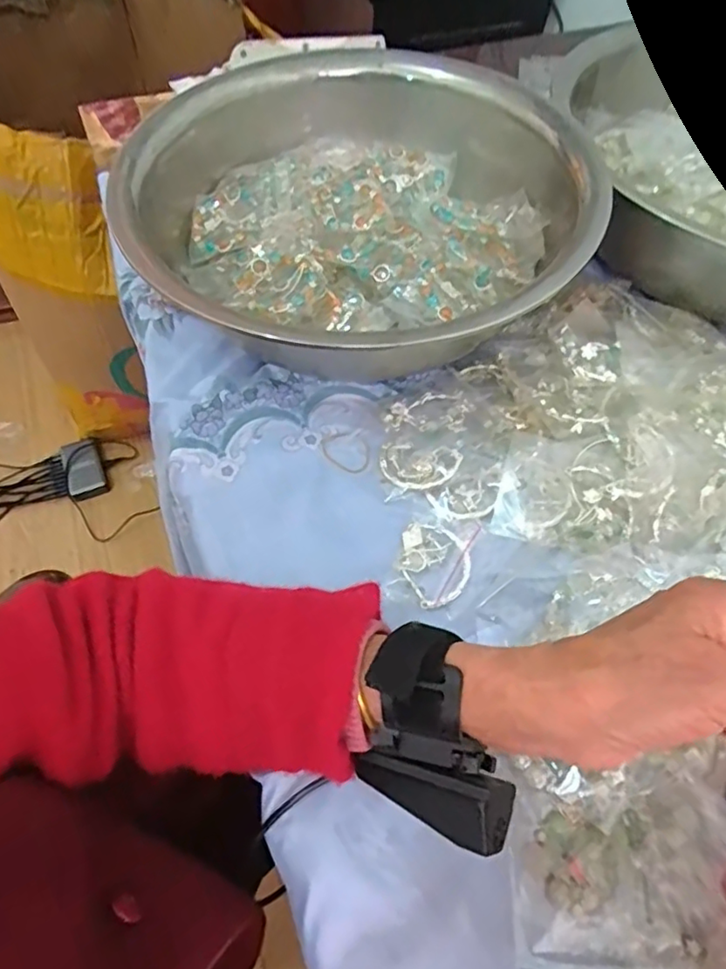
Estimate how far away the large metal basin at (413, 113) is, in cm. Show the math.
Opposite edges: (104, 209), (613, 209)
True size ≈ 41.4 cm
Size in pixels = 613 − 104 = 509 px
Focal length ≈ 580 px
Distance = focal length × true size ÷ size in pixels = 580 × 41.4 ÷ 509 = 47.2 cm
